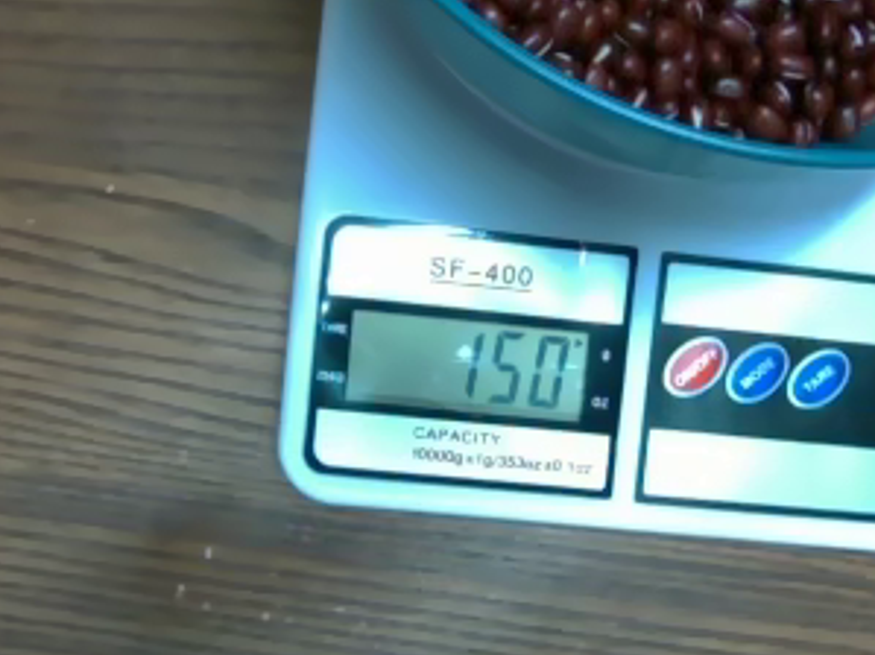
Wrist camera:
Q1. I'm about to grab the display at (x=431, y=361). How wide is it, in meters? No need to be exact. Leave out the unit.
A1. 0.02

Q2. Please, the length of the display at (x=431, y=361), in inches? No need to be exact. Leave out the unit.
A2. 2

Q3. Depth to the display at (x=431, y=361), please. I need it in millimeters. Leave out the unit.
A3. 208

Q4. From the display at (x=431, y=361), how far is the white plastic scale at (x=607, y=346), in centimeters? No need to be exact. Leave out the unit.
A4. 4

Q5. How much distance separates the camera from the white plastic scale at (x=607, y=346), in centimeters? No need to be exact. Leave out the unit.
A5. 21

